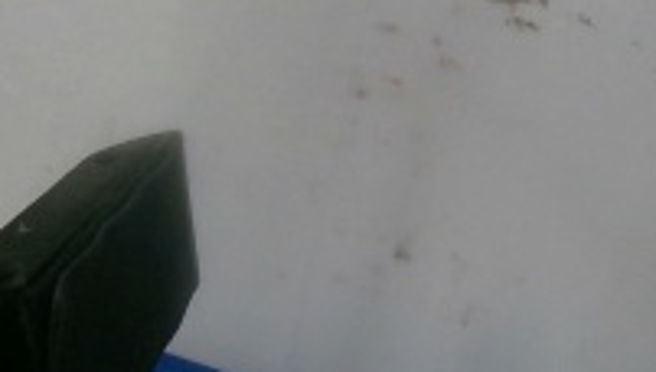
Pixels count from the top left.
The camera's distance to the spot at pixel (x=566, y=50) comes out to 0.296 metres.
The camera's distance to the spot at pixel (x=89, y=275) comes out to 0.076 metres.
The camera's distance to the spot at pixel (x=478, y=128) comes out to 0.311 metres.
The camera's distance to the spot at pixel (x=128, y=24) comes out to 0.344 metres.
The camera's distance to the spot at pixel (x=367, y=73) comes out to 0.320 metres.
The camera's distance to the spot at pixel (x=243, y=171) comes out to 0.342 metres.
